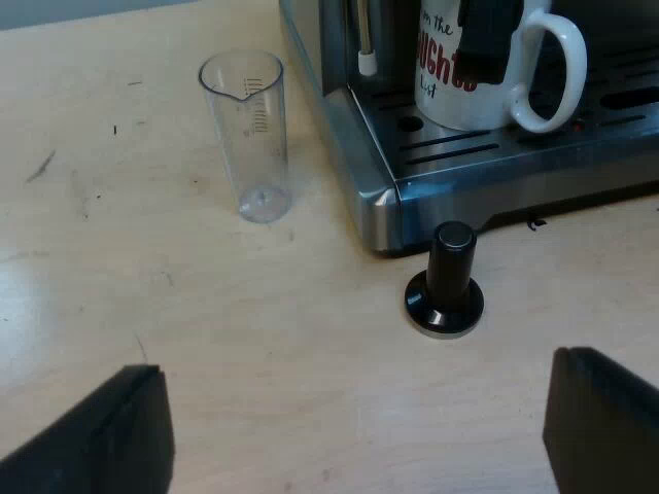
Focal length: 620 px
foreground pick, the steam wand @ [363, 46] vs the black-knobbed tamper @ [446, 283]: the black-knobbed tamper
